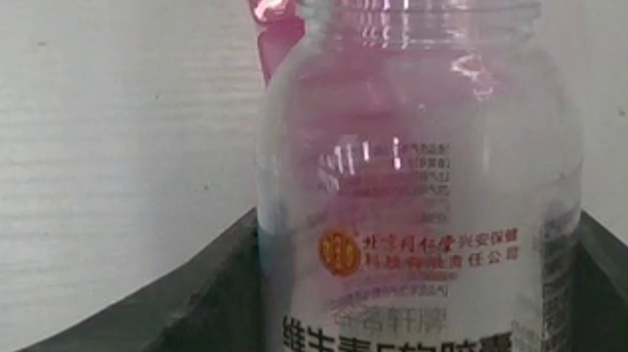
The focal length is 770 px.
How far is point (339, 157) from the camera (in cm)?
10.2
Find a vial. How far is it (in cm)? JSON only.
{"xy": [418, 141], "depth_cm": 10.1}
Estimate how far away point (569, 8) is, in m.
0.27
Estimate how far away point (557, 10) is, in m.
0.27
